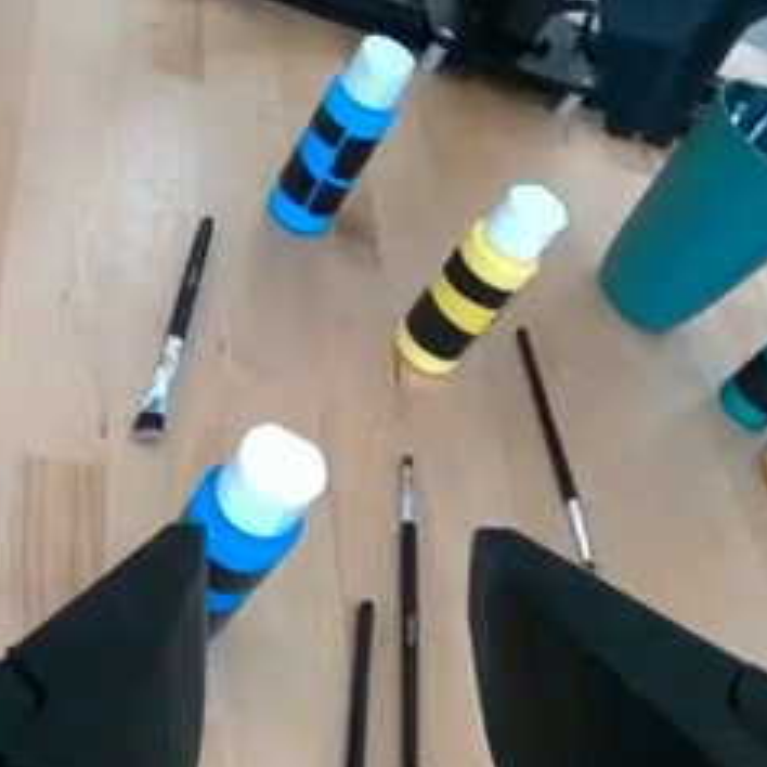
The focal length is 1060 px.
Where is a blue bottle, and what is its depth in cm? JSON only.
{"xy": [355, 112], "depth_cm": 47.5}
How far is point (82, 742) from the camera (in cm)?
6.3
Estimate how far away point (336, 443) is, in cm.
45.2
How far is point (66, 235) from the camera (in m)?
0.465
